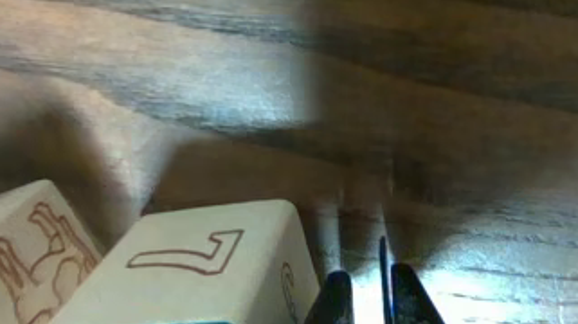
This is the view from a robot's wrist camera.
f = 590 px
lens-to-point (x=289, y=303) distance	4 inches.
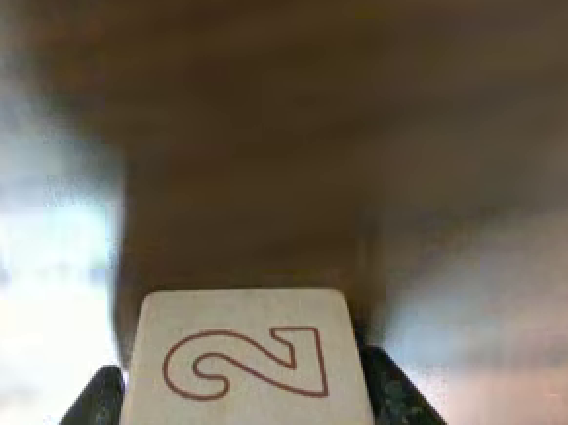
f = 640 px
lens-to-point (x=477, y=236) distance	4 inches.
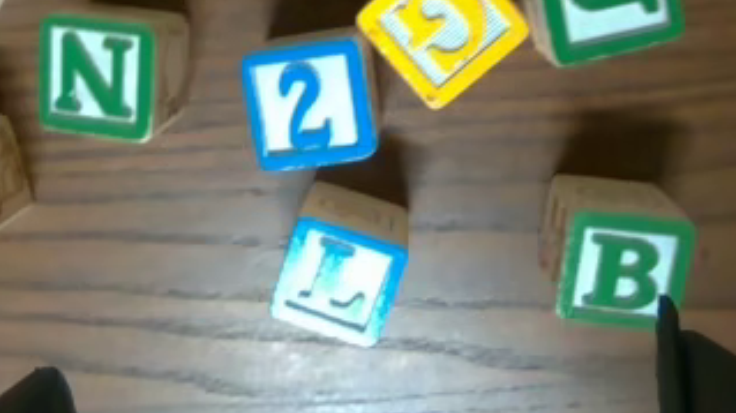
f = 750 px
lens-to-point (x=314, y=79) distance	7 inches.
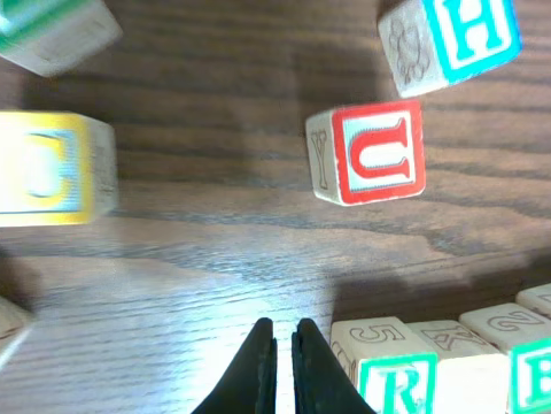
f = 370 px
lens-to-point (x=122, y=253) distance	5 inches.
